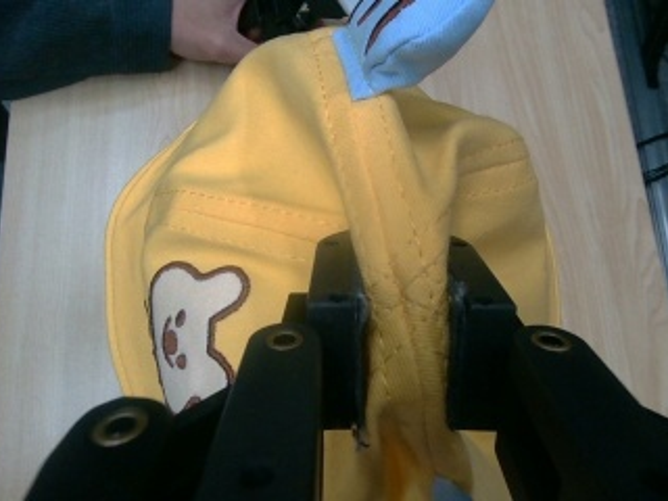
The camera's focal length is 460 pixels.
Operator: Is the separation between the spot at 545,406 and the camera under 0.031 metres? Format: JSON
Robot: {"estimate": false}
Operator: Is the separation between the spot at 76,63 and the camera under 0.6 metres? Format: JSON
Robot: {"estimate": true}
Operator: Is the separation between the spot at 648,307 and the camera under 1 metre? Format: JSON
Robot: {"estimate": true}
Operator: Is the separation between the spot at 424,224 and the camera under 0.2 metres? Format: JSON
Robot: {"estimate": true}
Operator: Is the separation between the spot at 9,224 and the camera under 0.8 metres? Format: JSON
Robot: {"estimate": true}
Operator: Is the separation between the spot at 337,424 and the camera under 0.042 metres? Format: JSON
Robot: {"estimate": false}
